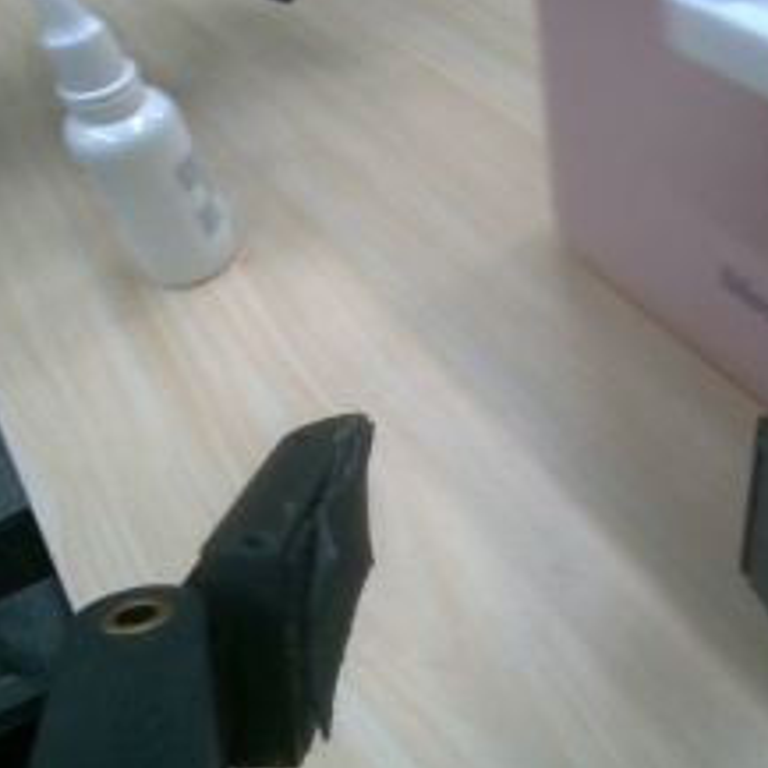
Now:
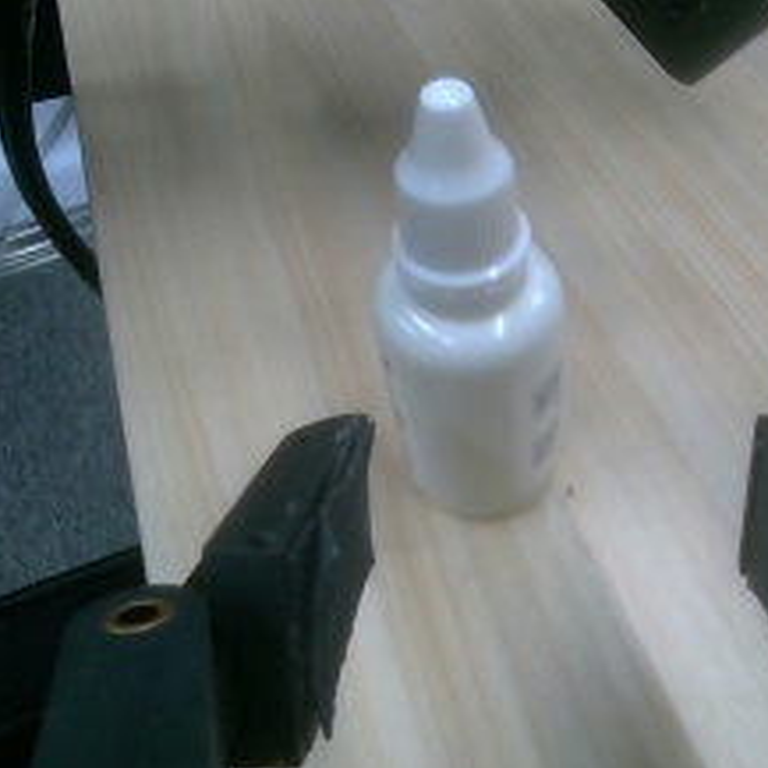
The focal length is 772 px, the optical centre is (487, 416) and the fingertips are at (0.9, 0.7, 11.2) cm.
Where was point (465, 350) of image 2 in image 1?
[121, 139]
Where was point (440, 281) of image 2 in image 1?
[85, 97]
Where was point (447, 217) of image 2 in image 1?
[75, 56]
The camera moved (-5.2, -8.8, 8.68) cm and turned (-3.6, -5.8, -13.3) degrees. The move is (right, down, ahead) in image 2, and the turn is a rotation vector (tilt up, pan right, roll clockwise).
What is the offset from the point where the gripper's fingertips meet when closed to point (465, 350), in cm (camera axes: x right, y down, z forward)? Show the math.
Same point in image 1: (121, 139)
Lens distortion: small
Corrected for the turn = (121, 139) rotated by (3.6, 5.8, 13.3) degrees = (280, 27)
Parallax in y = 27 - 350 = -323 px
Pixels from centre = 27 - 416 = -389 px
Depth = (focal length * move down - pixels from centre * move ahead) / parallax = (772 * (-8.8) - (-389) * 8.68) / (-323) = (-6793.6 - (-3376.52)) / (-323) = -3417.08 / (-323) = 10.6 cm
Right of the camera = (x - centre x) * depth / focal length = (465 - 487) * 10.6 / 772 = -0.3 cm
Down from the camera = (y - centre y) * depth / focal length = (350 - 416) * 10.6 / 772 = -0.9 cm
Offset = (right, down, depth) - fingertips = (-0.3, -0.9, 10.6) - (0.9, 0.7, 11.2) = (-1.2, -1.6, -0.6) cm
Between the fingers? maybe
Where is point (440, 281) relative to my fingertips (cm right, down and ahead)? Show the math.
Same point in image 1: (85, 97)
Lens distortion: small
Corrected for the turn = (85, 97) rotated by (3.6, 5.8, 13.3) degrees = (255, -22)
Parallax in y = -22 - 281 = -303 px
Pixels from centre = -22 - 416 = -438 px
Depth = (focal length * move down - pixels from centre * move ahead) / parallax = (772 * (-8.8) - (-438) * 8.68) / (-303) = (-6793.6 - (-3801.84)) / (-303) = -2991.76 / (-303) = 9.9 cm
Right of the camera = (x - centre x) * depth / focal length = (440 - 487) * 9.9 / 772 = -0.6 cm
Down from the camera = (y - centre y) * depth / focal length = (281 - 416) * 9.9 / 772 = -1.7 cm
Offset = (right, down, depth) - fingertips = (-0.6, -1.7, 9.9) - (0.9, 0.7, 11.2) = (-1.5, -2.4, -1.3) cm
Between the fingers? no
